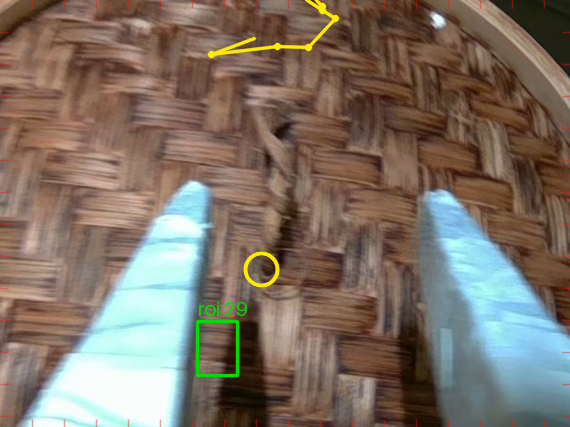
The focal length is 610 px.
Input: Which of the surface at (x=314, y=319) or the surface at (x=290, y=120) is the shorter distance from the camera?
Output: The surface at (x=314, y=319)
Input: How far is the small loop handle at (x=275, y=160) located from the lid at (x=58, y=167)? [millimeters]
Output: Around 73 millimetres
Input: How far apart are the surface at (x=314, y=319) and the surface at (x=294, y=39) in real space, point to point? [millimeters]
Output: Around 111 millimetres
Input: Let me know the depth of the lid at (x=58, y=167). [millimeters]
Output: Around 201 millimetres
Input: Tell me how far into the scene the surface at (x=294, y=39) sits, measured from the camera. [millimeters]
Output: Around 235 millimetres
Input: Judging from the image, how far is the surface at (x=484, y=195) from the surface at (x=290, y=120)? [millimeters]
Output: Around 74 millimetres
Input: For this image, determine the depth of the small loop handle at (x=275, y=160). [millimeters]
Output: Around 209 millimetres
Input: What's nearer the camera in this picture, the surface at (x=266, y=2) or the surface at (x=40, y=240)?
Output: The surface at (x=40, y=240)
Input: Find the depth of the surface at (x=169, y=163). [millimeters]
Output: Around 204 millimetres
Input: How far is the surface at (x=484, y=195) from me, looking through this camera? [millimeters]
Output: Around 217 millimetres
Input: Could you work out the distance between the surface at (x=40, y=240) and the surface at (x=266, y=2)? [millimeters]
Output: Around 128 millimetres
